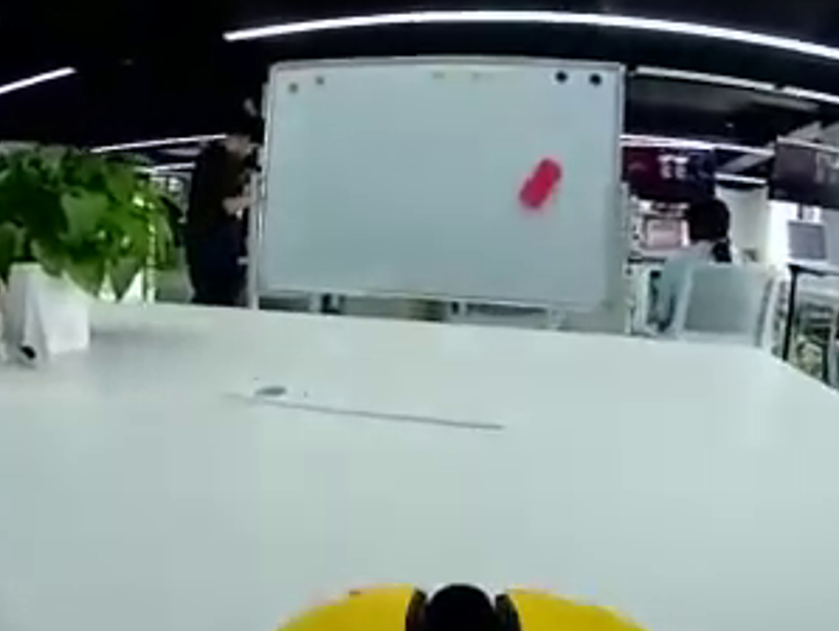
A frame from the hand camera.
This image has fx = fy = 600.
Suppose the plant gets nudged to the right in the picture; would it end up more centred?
Yes
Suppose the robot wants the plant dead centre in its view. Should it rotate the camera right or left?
Left
